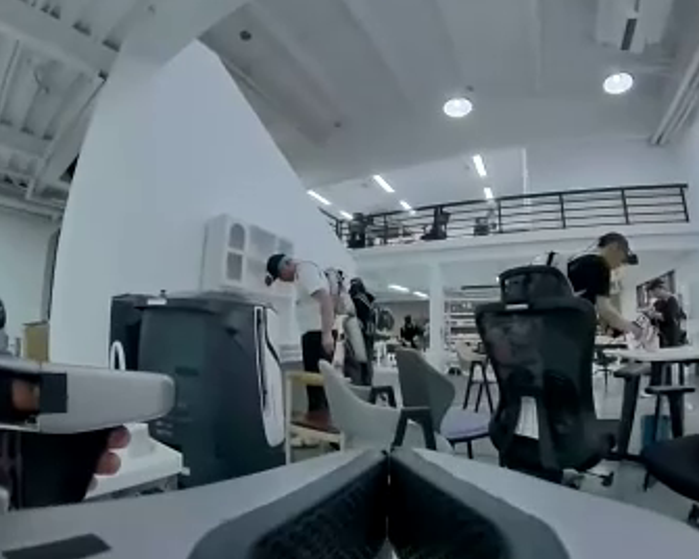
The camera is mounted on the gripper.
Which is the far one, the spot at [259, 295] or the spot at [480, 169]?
the spot at [480, 169]
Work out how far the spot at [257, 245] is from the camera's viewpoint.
3.20 m
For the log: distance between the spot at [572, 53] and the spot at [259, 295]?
5.96 m
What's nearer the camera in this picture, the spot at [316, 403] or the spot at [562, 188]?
the spot at [316, 403]
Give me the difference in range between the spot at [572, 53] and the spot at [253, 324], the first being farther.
2.23 m
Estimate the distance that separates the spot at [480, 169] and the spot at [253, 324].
6.30 m
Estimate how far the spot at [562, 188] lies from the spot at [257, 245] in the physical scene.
5.59 m
